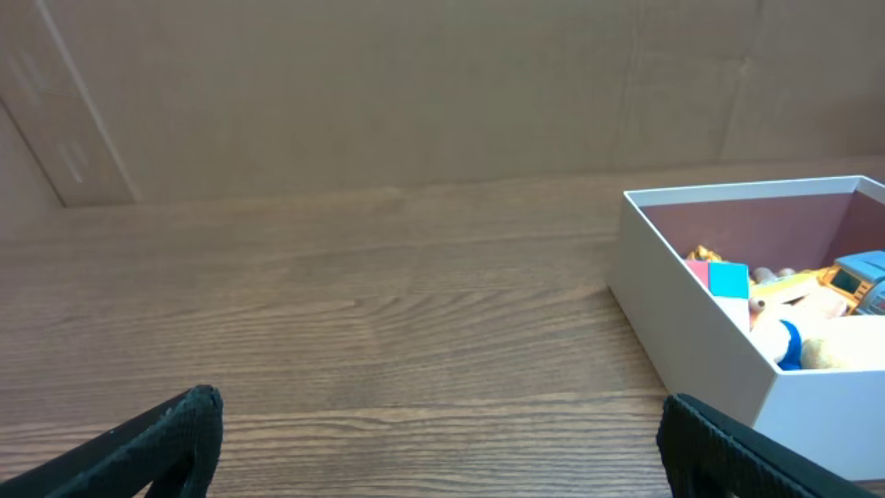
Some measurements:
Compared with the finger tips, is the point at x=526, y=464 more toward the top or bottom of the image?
Bottom.
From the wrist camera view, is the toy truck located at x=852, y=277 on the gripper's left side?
No.
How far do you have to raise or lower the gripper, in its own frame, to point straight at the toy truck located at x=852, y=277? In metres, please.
down by 0.07
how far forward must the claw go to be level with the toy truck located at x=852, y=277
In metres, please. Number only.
0.19
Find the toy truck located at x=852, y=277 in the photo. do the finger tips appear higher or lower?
Lower.
